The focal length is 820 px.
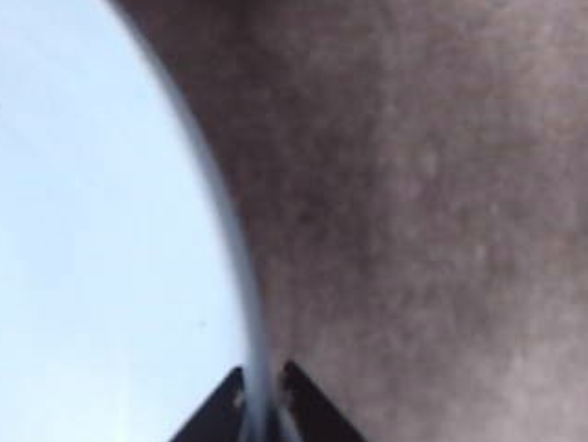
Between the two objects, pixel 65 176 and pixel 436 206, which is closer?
pixel 65 176

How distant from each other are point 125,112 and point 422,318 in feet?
0.272

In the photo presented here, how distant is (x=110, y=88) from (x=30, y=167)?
1.01 inches

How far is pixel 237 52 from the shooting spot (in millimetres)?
213

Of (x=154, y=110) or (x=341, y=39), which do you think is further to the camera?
(x=341, y=39)

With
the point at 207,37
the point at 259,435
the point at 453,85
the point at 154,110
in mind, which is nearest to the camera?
the point at 259,435

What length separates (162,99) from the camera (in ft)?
0.491

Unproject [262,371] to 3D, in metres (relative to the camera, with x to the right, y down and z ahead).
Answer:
(-0.005, 0.023, 0.125)

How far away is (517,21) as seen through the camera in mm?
181

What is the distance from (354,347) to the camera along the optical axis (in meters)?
0.198

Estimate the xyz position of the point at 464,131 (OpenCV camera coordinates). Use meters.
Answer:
(0.038, -0.020, 0.186)

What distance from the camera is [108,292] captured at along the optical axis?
0.158 m

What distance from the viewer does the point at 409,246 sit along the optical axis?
0.192 m

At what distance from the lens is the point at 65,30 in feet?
0.517

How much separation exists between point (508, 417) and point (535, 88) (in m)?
0.071

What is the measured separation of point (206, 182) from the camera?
146 millimetres

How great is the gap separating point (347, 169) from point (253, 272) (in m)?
0.036

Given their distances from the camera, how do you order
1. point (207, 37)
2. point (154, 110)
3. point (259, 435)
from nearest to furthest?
point (259, 435), point (154, 110), point (207, 37)

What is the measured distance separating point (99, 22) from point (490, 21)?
0.279 ft

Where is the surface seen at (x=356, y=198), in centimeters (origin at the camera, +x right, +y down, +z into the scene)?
(1.5, -0.5, 19.8)

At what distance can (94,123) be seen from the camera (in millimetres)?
157

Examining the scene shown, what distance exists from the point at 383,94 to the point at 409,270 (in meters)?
0.042

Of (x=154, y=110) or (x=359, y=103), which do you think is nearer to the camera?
(x=154, y=110)
